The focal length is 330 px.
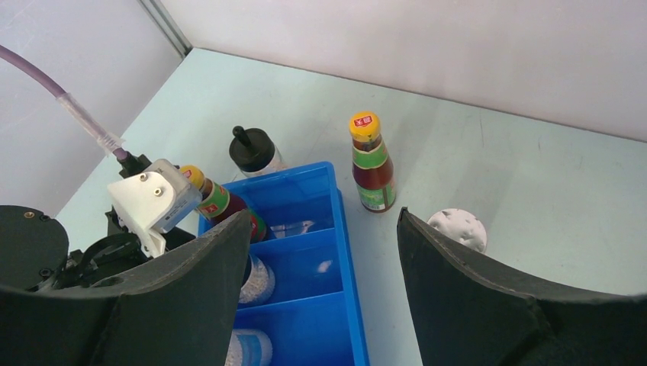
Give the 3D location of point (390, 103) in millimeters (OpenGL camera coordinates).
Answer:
(114, 142, -586)

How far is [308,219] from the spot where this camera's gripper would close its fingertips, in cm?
36.5

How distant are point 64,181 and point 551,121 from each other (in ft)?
3.044

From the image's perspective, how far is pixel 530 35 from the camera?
415 millimetres

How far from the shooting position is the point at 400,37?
510 mm

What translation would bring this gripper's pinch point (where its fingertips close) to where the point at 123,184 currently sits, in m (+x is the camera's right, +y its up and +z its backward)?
(-0.143, 0.016, -0.082)

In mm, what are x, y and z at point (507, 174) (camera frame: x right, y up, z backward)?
(266, 13, -480)

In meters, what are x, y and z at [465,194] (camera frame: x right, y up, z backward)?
(0.203, -0.017, -0.479)

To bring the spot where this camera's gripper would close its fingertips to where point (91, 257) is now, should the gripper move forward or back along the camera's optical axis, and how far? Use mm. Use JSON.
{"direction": "forward", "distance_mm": 94}

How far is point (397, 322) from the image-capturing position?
1.382 feet

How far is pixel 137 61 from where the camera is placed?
2.443ft

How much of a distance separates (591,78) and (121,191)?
1.793 feet

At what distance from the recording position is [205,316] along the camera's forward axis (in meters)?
0.092

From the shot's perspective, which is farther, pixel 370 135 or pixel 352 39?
pixel 352 39

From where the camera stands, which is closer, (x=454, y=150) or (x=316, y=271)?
(x=316, y=271)

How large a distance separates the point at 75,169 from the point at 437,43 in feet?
2.488

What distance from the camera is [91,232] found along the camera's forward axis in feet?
1.973

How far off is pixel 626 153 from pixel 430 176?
0.875 ft

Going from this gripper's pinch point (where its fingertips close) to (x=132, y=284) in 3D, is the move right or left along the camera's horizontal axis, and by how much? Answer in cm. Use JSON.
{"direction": "left", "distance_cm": 4.0}

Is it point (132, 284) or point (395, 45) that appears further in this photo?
point (395, 45)

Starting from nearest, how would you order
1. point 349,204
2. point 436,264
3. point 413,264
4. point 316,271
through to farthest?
point 436,264 < point 413,264 < point 316,271 < point 349,204

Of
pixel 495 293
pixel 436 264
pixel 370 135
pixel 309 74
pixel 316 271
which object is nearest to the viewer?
pixel 495 293

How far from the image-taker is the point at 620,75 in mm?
404

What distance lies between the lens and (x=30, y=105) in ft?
1.966

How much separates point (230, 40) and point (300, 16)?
0.749ft

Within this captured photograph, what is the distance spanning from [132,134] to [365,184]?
55.4 centimetres

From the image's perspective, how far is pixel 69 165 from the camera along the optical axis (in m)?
0.688
